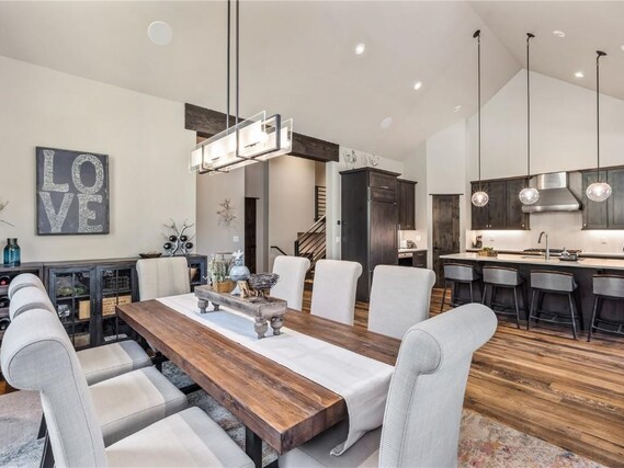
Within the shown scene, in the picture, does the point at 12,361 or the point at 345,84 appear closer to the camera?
the point at 12,361

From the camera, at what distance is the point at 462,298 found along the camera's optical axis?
5507 millimetres

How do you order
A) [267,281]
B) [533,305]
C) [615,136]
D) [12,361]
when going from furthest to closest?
[615,136], [533,305], [267,281], [12,361]

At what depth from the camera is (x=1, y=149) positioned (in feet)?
10.5

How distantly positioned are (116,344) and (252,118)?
196 centimetres

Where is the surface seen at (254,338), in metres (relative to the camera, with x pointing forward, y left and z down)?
(1.89, 0.32, 0.59)

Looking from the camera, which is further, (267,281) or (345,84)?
(345,84)

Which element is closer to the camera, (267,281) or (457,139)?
(267,281)

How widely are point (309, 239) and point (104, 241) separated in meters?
5.46

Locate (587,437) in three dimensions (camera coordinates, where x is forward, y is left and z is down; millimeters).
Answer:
(2192, -1809, 1340)

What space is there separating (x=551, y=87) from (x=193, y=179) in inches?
285

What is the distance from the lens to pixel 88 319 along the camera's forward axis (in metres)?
3.38

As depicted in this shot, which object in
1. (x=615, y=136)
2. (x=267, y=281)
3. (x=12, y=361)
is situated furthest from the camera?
(x=615, y=136)

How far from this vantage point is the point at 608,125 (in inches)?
244

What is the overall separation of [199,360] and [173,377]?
1.76 m

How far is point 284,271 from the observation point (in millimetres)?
3005

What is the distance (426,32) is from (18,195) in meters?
5.33

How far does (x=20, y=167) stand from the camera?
3.30m

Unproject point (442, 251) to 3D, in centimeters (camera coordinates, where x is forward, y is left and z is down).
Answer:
(762, -297, 40)

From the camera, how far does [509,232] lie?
7.41 m

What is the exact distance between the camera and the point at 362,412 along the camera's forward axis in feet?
4.15

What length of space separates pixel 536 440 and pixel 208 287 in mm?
2471

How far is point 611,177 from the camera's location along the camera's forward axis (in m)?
6.11
